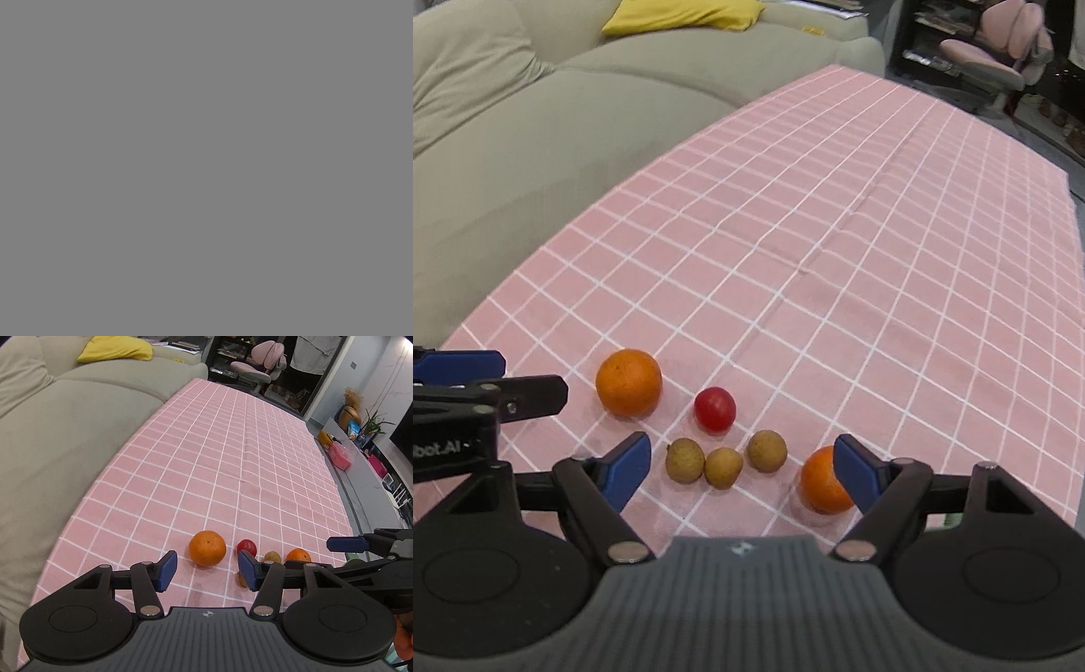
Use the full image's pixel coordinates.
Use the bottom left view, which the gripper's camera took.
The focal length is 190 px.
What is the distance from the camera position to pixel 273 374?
1619mm

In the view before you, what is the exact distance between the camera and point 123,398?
489mm

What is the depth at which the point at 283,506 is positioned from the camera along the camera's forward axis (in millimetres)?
369

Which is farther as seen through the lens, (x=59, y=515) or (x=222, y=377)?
(x=222, y=377)

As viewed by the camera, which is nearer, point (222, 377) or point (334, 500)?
point (334, 500)

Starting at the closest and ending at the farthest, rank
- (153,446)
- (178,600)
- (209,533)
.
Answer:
(178,600), (209,533), (153,446)

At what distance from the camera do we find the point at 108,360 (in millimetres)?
704

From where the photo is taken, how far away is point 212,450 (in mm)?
417

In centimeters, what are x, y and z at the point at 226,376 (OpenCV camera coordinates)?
(22.7, -163.4, 199.5)

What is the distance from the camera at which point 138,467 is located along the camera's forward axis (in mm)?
324

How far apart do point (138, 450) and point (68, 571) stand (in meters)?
0.257

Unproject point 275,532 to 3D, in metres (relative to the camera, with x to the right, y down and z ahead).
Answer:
(0.117, 0.042, 0.321)

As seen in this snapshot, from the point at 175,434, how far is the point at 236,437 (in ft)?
0.535

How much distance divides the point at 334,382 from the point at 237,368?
4.714ft

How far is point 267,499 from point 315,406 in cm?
267.5

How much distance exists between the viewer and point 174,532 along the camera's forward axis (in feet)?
0.883

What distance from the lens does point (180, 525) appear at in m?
0.278
